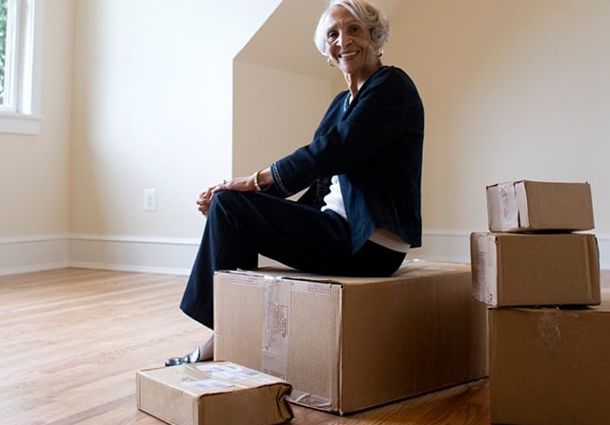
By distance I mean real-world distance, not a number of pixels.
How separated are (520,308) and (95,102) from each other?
3.36 metres

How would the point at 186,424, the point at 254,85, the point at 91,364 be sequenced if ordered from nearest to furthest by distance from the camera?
the point at 186,424
the point at 91,364
the point at 254,85

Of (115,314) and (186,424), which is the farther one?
(115,314)

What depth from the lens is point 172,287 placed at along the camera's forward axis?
134 inches

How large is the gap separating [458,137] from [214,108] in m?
1.49

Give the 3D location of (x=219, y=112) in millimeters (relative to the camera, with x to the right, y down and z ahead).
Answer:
(-441, -515, 3730)

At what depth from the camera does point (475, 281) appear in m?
1.58

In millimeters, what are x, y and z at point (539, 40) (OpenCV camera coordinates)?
(1333, -976, 4081)

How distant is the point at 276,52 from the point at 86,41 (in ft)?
4.02

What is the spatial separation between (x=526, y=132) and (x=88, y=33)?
2.62m

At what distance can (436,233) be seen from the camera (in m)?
4.37

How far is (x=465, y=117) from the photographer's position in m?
4.28

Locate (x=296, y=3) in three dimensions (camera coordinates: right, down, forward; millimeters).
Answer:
(-41, -1067, 3676)

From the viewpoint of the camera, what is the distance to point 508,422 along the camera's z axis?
1429mm

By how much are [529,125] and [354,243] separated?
2.75 m

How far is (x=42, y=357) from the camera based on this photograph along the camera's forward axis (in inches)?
79.3

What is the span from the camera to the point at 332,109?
6.42 ft

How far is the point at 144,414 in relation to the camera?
1.49 m

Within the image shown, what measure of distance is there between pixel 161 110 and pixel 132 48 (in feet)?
1.41

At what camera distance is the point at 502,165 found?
417 centimetres

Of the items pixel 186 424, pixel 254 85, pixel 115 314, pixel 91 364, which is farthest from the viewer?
pixel 254 85

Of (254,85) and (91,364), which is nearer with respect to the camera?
(91,364)
